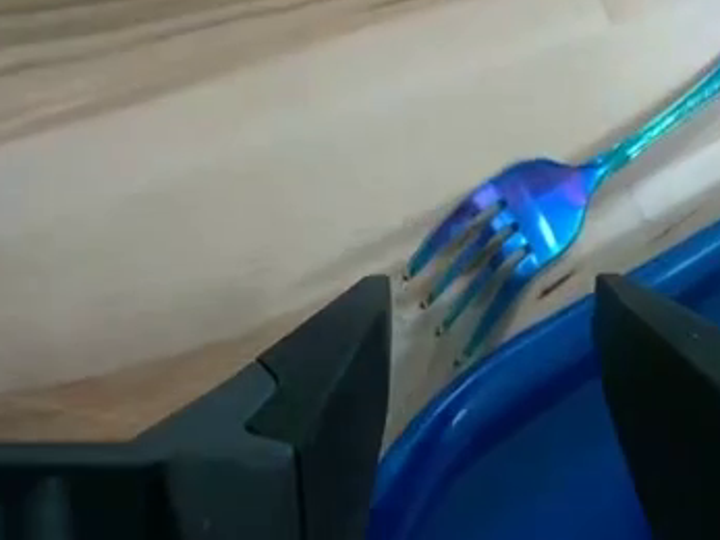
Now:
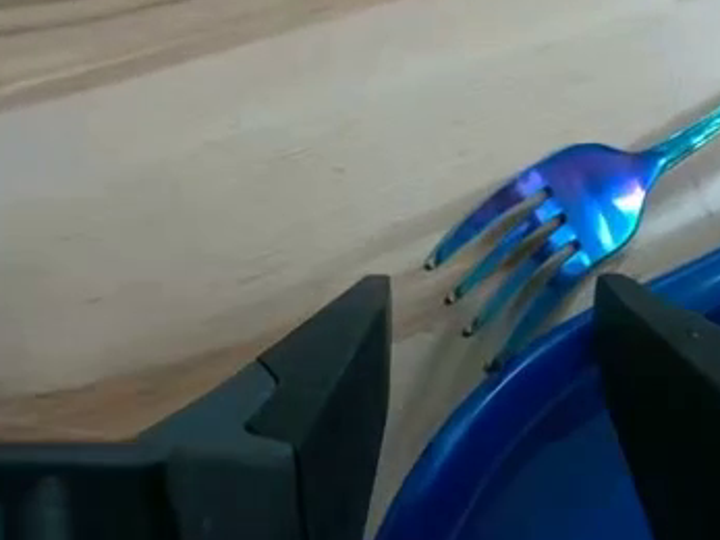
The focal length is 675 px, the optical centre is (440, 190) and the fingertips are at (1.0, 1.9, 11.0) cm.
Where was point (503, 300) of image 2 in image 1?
[466, 302]
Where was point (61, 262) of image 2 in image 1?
[79, 269]
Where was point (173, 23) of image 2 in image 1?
[174, 54]
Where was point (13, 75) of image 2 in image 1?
[34, 104]
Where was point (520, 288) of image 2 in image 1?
[480, 290]
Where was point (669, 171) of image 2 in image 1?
[606, 181]
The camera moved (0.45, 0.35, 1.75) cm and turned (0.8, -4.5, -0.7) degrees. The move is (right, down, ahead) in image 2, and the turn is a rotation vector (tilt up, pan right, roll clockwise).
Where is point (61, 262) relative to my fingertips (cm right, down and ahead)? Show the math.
Match in image 1: (79, 269)
Lens distortion: small
Without the rotation = (79, 269) rotated by (-0.8, 4.5, 0.7) degrees = (143, 271)
Disparity in x = 143 - 61 = 82 px
Pixels from centre = 143 - 440 = -297 px
Depth = (focal length * move right - pixels from centre * move ahead) / disparity = (675 * 0.45 - (-297) * 1.75) / 82 = (303.75 - (-519.75)) / 82 = 823.5 / 82 = 10.0 cm
Right of the camera = (x - centre x) * depth / focal length = (61 - 440) * 10.0 / 675 = -5.6 cm
Down from the camera = (y - centre y) * depth / focal length = (262 - 190) * 10.0 / 675 = 1.1 cm
Offset = (right, down, depth) - fingertips = (-5.6, 1.1, 10.0) - (1.0, 1.9, 11.0) = (-6.6, -0.8, -1.0) cm
Between the fingers? no
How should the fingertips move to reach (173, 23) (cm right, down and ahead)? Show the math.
Match in image 1: (174, 54)
Lens distortion: small
Without the rotation = (174, 54) rotated by (-0.8, 4.5, 0.7) degrees = (236, 64)
Disparity in x = 236 - 173 = 63 px
Pixels from centre = 236 - 440 = -204 px
Depth = (focal length * move right - pixels from centre * move ahead) / disparity = (675 * 0.45 - (-204) * 1.75) / 63 = (303.75 - (-357)) / 63 = 660.75 / 63 = 10.5 cm
Right of the camera = (x - centre x) * depth / focal length = (173 - 440) * 10.5 / 675 = -4.2 cm
Down from the camera = (y - centre y) * depth / focal length = (23 - 190) * 10.5 / 675 = -2.6 cm
Offset = (right, down, depth) - fingertips = (-4.2, -2.6, 10.5) - (1.0, 1.9, 11.0) = (-5.2, -4.5, -0.5) cm
Between the fingers? no
